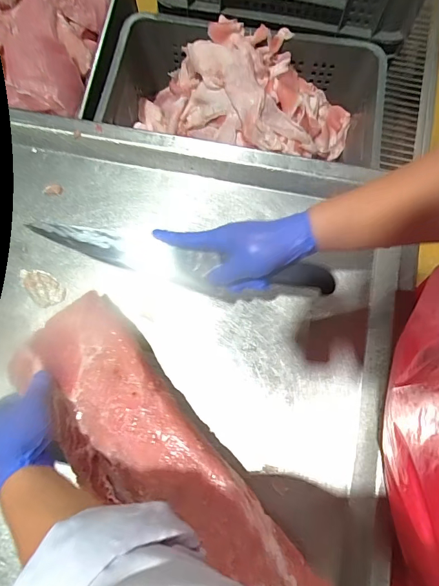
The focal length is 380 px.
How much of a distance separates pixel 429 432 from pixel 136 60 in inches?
34.88

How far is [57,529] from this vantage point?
10.43 inches

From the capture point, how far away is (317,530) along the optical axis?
459 millimetres

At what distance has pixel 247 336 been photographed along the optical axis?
0.522 m

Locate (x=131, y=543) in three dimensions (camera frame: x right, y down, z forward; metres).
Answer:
(-0.060, 0.170, 0.261)

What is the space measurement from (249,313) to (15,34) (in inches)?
29.31

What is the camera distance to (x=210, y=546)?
1.299 ft

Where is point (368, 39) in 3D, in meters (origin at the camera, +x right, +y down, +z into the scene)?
(0.289, -0.490, 0.746)

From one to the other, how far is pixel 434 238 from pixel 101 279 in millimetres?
423

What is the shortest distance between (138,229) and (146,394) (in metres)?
0.236

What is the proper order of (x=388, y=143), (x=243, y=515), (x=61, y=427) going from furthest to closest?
1. (x=388, y=143)
2. (x=61, y=427)
3. (x=243, y=515)

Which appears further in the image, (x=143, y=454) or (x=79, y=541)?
(x=143, y=454)

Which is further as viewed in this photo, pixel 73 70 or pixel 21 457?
pixel 73 70

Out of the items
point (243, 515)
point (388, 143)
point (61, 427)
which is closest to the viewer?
point (243, 515)

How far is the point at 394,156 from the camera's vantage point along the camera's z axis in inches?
62.52

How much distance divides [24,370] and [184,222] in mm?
287

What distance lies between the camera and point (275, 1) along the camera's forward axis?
71.6 centimetres

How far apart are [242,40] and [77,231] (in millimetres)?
548

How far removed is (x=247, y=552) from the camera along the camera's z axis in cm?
39.1

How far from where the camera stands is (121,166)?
56.8 cm

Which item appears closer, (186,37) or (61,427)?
(61,427)

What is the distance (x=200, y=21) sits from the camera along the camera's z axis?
0.747 meters

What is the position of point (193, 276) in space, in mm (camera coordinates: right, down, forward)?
(-30, -19, 447)
